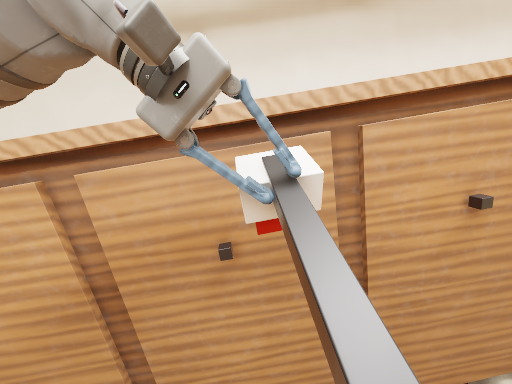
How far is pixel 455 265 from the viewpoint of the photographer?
2.477ft

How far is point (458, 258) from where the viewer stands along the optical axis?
74.9cm

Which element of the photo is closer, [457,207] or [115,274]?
[115,274]

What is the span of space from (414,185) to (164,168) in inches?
31.61

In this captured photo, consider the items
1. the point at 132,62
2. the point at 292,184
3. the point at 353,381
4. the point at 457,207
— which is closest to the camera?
the point at 353,381

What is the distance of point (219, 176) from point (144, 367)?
2.713ft

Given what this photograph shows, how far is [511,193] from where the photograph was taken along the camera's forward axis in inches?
27.63

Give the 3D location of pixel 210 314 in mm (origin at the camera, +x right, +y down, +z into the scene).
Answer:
(-164, 440, 716)

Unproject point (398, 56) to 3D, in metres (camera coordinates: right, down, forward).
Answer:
(0.707, -0.672, 0.988)

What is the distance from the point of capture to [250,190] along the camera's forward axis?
24.4 centimetres

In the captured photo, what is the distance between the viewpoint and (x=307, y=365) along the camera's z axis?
811 millimetres

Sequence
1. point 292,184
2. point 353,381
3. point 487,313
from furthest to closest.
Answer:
point 487,313
point 292,184
point 353,381

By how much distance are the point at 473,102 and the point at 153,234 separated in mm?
1114

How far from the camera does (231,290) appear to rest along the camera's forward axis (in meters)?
0.700

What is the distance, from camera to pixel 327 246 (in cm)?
16.5

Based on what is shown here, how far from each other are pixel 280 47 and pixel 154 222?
941 mm

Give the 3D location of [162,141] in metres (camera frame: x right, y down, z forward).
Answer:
(-0.280, -0.151, 0.595)

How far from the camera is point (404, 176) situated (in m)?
0.653

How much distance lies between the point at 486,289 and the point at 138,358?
1400mm

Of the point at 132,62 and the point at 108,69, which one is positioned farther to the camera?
the point at 108,69

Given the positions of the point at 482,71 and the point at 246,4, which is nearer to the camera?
the point at 482,71

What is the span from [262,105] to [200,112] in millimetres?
381

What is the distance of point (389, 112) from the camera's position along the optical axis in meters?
0.631
